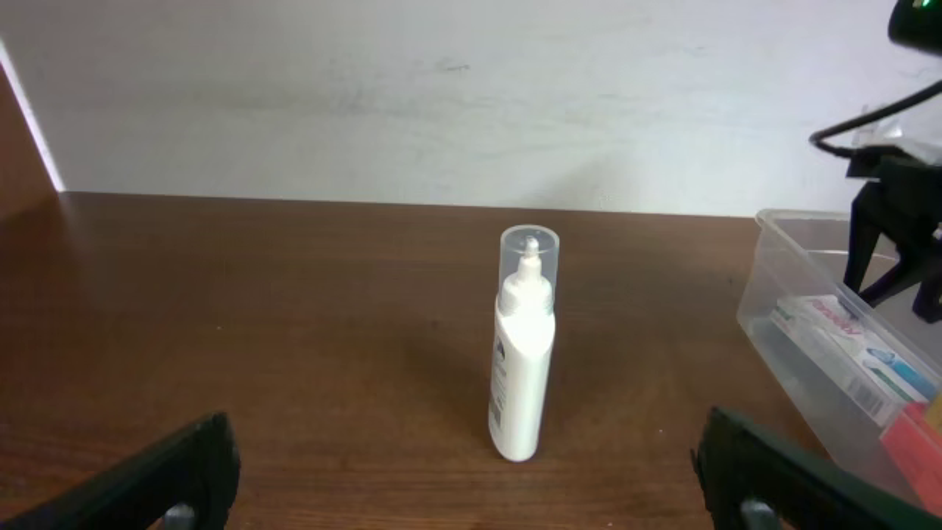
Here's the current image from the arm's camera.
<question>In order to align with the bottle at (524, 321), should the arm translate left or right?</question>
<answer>right</answer>
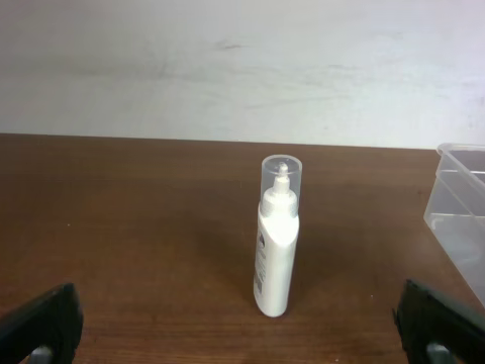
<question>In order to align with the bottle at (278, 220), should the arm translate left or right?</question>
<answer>right</answer>
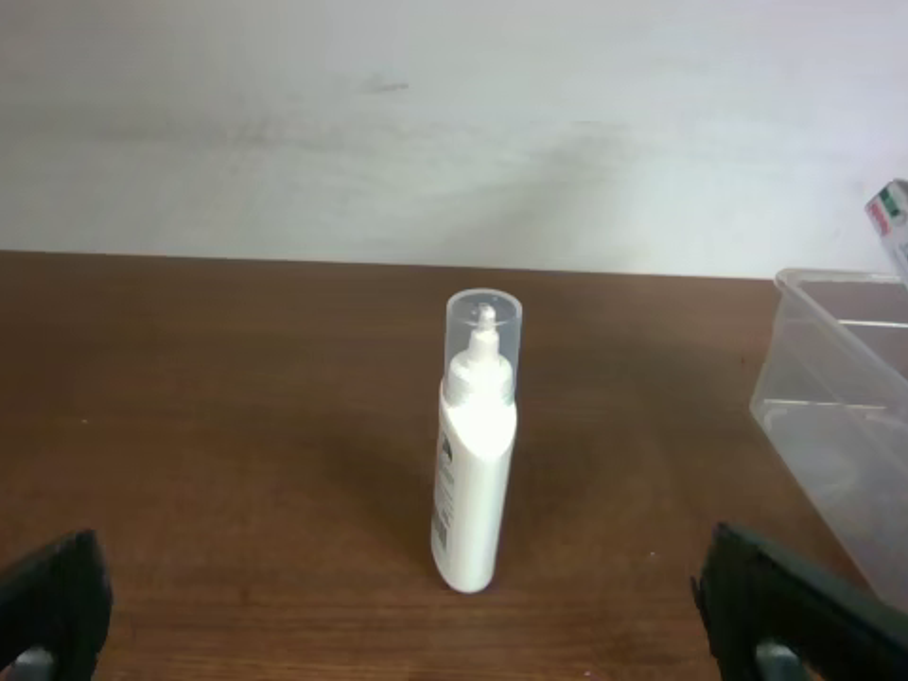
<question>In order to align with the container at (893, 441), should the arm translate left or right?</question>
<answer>right</answer>
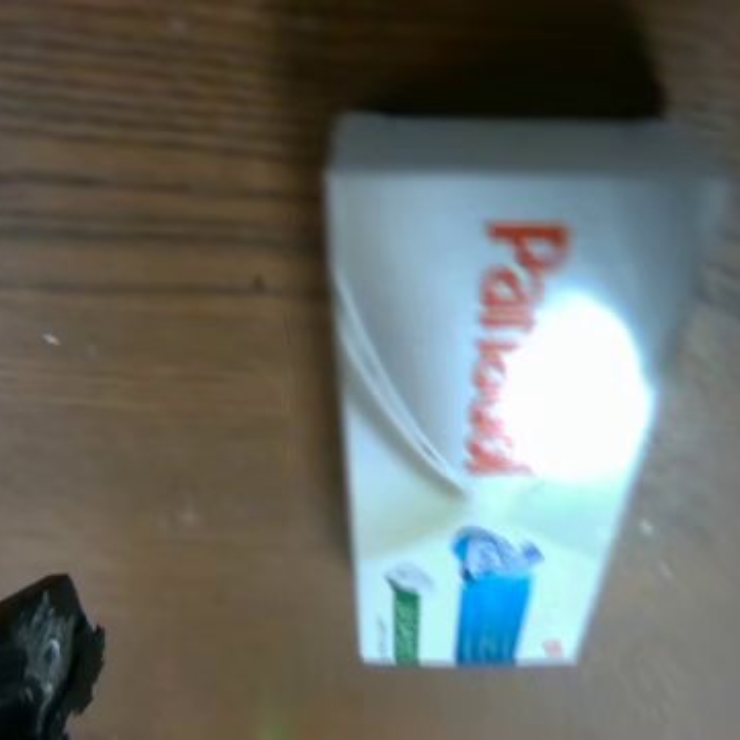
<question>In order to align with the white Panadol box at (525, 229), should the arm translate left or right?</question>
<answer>right</answer>
